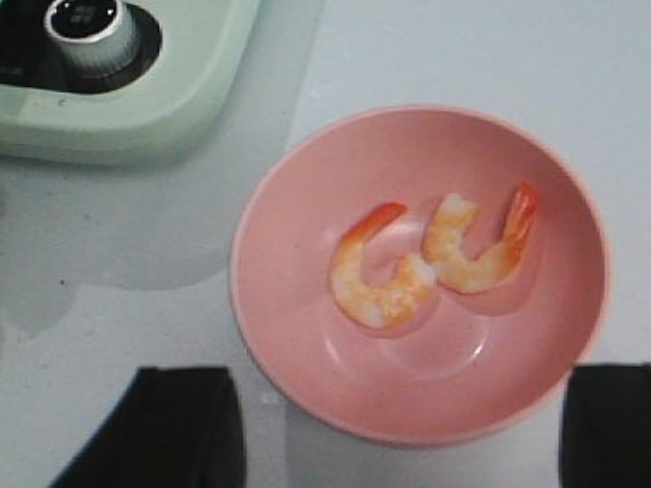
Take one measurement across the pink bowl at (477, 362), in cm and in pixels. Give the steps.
True span ≈ 13.3 cm
Opposite edges: (232, 275), (607, 275)
Apparent span = 607 − 232 = 375 px
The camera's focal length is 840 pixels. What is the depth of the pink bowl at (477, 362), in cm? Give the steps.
Depth = focal length × true span ÷ apparent span = 840 × 13.3 ÷ 375 = 29.8 cm
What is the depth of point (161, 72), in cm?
34.8
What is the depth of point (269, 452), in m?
0.324
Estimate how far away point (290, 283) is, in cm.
33.0
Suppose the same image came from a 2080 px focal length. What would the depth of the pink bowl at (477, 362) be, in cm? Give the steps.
Depth = focal length × true span ÷ apparent span = 2080 × 13.3 ÷ 375 = 73.8 cm
